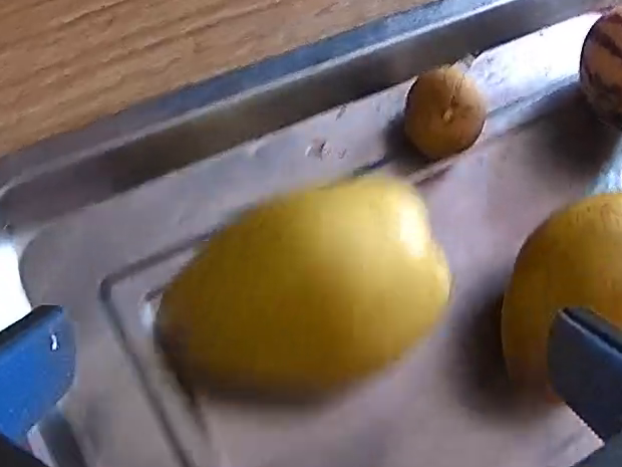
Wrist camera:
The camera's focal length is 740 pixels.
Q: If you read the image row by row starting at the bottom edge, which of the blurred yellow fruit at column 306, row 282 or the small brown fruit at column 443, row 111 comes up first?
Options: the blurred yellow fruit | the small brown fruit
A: the blurred yellow fruit
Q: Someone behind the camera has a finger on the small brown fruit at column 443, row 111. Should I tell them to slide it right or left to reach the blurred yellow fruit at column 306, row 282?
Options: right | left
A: left
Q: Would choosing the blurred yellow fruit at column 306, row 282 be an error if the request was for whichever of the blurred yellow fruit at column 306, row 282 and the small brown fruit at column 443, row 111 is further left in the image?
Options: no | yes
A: no
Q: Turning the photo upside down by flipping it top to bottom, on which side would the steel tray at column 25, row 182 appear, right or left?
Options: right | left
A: left
